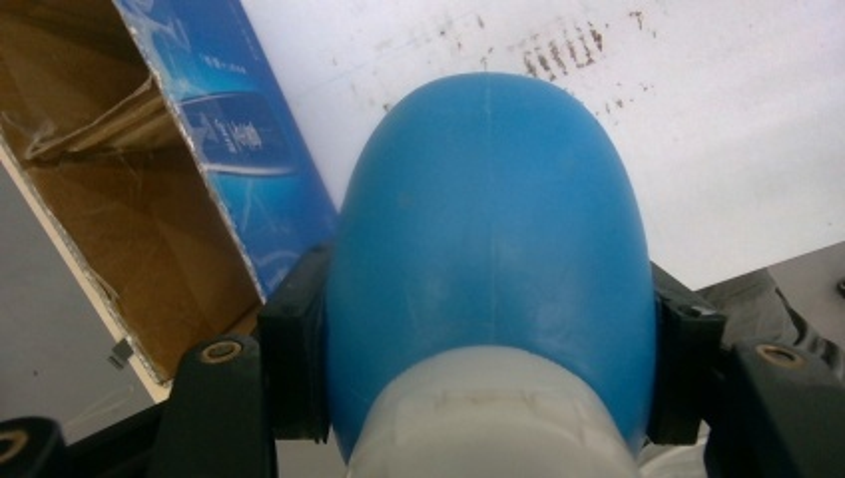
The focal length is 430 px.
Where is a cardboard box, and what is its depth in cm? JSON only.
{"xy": [156, 152], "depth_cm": 33.4}
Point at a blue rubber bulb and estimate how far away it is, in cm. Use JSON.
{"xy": [491, 253], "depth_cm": 6.9}
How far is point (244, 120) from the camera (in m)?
0.29
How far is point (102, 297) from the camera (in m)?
0.26
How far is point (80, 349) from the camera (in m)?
1.23
